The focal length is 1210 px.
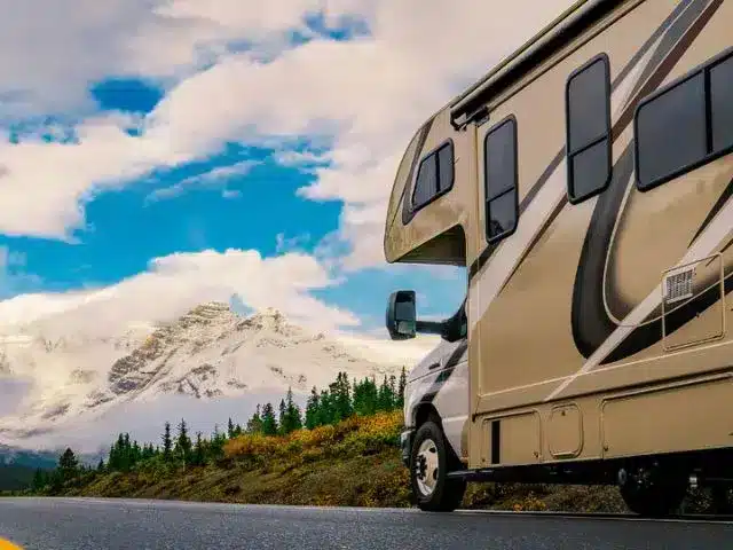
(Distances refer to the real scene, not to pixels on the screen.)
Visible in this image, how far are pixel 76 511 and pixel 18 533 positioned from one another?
3.85 metres

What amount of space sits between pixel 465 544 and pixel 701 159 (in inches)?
104

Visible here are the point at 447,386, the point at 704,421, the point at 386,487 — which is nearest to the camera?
the point at 704,421

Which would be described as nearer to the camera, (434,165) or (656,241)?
(656,241)

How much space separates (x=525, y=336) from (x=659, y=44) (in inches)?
94.9

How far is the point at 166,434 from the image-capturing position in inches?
2783

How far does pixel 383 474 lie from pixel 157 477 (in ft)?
51.7

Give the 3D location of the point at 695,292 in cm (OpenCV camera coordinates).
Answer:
(187, 10, 686)

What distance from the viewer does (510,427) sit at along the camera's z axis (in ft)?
29.1

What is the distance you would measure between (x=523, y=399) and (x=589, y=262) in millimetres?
1250

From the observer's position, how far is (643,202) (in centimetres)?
738

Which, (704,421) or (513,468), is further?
(513,468)

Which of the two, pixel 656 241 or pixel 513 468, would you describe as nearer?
pixel 656 241

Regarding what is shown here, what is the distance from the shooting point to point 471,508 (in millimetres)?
14070

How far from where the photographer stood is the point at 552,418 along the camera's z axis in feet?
27.1

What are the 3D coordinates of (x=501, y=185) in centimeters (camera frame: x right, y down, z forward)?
(103, -69, 929)

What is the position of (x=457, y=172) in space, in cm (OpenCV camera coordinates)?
(75, -85, 998)

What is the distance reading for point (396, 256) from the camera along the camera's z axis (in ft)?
36.0

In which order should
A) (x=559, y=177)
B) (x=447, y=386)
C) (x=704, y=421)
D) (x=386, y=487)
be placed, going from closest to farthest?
(x=704, y=421) < (x=559, y=177) < (x=447, y=386) < (x=386, y=487)

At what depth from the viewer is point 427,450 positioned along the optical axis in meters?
10.5

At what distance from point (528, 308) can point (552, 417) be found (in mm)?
870

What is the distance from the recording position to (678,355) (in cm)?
695

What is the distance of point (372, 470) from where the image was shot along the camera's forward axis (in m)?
18.9
